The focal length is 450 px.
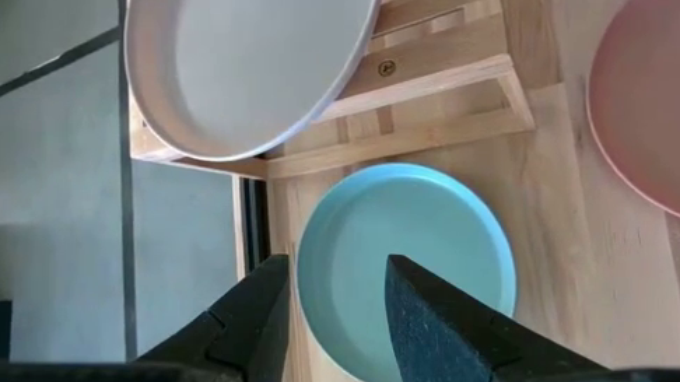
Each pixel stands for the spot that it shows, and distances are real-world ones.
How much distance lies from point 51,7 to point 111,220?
1.317 meters

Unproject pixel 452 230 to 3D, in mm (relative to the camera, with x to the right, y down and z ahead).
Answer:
(90, 32, 375)

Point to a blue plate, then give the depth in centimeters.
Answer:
[372, 238], 40.7 centimeters

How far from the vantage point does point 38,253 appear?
212.7 centimetres

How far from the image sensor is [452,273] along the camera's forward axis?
14.66 inches

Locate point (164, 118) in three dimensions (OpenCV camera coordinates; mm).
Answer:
(-118, -49, 296)

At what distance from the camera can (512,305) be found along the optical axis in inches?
13.26

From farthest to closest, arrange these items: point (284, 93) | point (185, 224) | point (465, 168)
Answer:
point (185, 224), point (465, 168), point (284, 93)

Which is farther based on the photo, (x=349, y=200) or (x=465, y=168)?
(x=349, y=200)

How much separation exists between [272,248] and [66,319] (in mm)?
2006

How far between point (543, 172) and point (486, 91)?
79 mm

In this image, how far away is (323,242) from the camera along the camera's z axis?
1.389 feet

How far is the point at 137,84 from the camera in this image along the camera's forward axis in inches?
11.71

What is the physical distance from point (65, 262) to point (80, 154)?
20.22 inches

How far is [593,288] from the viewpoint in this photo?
32.9 centimetres

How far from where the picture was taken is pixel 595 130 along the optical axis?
1.049 feet

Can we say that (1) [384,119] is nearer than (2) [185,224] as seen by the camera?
Yes

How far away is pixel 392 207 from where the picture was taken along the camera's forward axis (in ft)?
1.316
